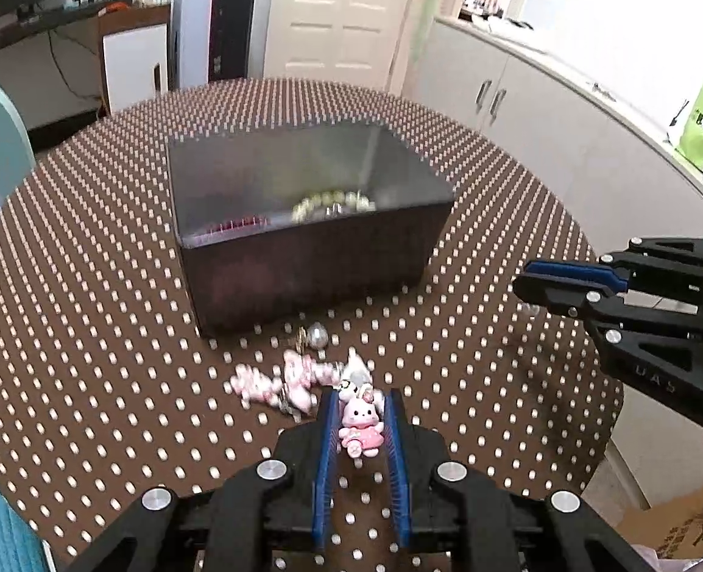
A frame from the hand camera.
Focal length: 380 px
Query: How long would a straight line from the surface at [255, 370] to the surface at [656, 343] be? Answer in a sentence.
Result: The estimated distance from the surface at [656, 343] to the surface at [255, 370] is 17.9 centimetres.
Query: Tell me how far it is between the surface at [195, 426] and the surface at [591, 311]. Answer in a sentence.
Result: From the surface at [195, 426] to the surface at [591, 311] it is 18.6 centimetres.
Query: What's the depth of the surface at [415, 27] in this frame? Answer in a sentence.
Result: The surface at [415, 27] sits 197.0 centimetres from the camera.
